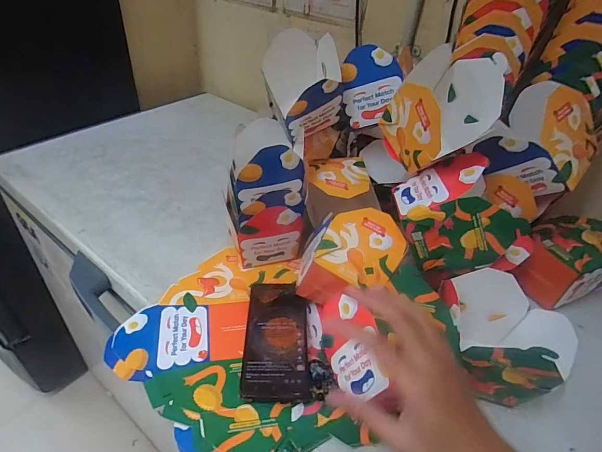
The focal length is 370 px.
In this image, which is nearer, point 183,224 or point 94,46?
point 183,224

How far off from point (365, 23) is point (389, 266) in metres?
0.592

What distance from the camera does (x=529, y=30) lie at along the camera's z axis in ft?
1.682

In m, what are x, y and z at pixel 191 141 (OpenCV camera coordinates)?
(-0.259, -0.200, 0.868)

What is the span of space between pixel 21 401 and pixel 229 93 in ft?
4.048

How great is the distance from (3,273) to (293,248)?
0.831m

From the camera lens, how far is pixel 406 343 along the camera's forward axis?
0.887 ft

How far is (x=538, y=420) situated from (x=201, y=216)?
0.565 meters

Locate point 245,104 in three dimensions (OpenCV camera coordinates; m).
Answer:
(-0.166, -0.355, 1.086)

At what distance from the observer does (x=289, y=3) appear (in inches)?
35.07

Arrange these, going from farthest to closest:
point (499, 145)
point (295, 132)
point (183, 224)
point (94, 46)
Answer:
point (94, 46)
point (183, 224)
point (295, 132)
point (499, 145)

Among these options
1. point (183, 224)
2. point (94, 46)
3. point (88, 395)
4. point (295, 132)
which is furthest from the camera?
point (88, 395)

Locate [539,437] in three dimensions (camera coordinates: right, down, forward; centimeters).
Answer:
(27.9, 24.7, 44.8)

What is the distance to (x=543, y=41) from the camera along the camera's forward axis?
54.0 cm

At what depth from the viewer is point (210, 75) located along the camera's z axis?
113.7 centimetres

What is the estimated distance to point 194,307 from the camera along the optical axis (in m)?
0.501

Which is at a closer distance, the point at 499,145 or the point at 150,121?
the point at 499,145

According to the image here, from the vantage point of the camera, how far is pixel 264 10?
37.20 inches

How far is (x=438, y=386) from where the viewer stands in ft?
0.842

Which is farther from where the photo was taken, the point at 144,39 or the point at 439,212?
the point at 144,39

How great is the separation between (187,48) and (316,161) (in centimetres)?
77.0

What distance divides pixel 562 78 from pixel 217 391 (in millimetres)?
611

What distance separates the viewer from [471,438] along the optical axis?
0.248m
